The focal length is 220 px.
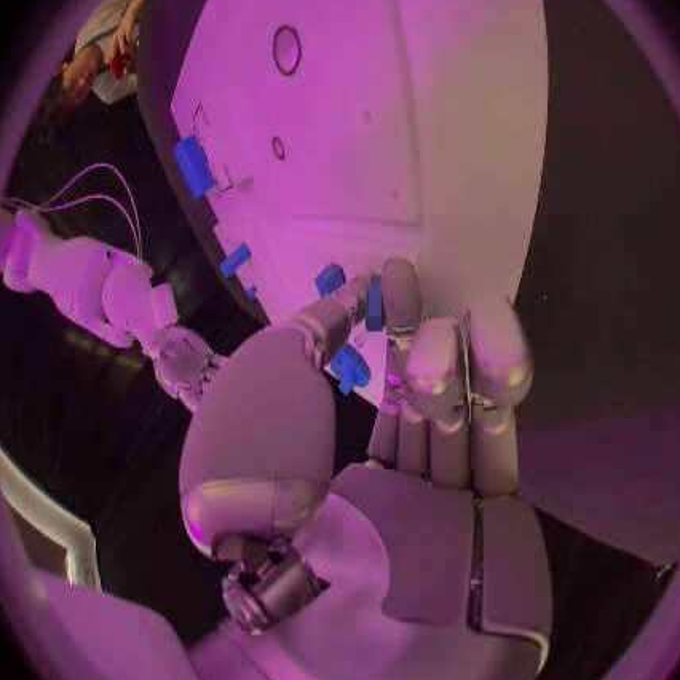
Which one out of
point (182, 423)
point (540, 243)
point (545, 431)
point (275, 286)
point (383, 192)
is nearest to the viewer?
point (540, 243)

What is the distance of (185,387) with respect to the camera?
0.236m

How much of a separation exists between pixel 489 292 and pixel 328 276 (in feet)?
0.328

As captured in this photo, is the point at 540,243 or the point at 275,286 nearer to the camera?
the point at 540,243

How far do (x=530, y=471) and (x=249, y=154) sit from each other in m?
0.352

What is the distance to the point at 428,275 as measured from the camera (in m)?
0.111

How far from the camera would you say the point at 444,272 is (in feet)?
0.338

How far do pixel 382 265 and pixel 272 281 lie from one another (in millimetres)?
175

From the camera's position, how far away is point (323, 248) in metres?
0.157

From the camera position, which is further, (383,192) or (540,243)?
(383,192)

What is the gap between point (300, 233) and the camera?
164 mm

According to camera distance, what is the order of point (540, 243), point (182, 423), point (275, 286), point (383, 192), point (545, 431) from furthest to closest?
1. point (182, 423)
2. point (275, 286)
3. point (545, 431)
4. point (383, 192)
5. point (540, 243)

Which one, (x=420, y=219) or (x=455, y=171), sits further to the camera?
(x=420, y=219)

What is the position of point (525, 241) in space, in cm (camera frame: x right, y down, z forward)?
(7.7, -3.4, 6.6)

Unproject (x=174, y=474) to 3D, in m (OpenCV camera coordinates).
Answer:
(-0.646, 0.408, 0.638)

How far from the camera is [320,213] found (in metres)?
0.132

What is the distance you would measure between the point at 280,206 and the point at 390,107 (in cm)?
11.5

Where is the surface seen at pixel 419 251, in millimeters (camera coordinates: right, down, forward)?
(41, -38, 106)

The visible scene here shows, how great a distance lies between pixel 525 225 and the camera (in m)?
0.062

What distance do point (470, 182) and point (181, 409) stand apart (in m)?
1.024

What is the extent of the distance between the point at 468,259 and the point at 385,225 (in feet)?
0.152

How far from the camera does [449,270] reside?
0.329 ft

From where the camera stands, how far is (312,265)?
0.597ft
